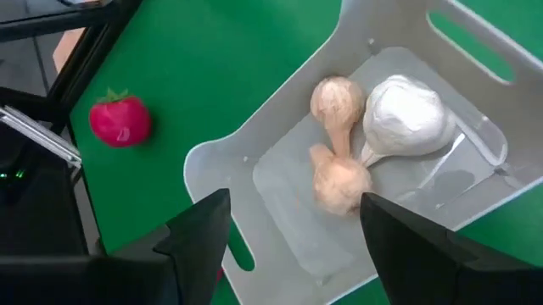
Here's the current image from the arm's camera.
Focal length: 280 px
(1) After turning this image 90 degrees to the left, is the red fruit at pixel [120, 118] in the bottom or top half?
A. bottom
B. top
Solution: A. bottom
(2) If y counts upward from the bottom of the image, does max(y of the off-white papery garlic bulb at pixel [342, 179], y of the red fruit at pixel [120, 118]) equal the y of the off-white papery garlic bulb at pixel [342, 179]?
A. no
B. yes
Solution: A. no
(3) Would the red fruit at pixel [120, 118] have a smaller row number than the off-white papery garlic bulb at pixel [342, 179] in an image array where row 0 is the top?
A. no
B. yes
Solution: B. yes
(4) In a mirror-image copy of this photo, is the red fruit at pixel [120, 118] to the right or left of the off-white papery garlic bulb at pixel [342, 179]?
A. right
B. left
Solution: A. right
